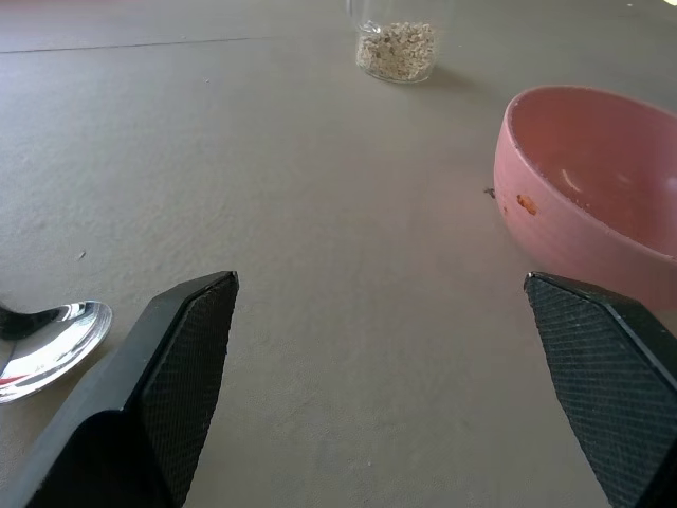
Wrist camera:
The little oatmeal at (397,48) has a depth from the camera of 31 centimeters.
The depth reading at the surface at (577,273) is 16 centimeters.
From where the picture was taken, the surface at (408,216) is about 22 centimeters away.
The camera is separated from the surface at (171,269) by 18 centimeters.
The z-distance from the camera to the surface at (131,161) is 22 centimeters.
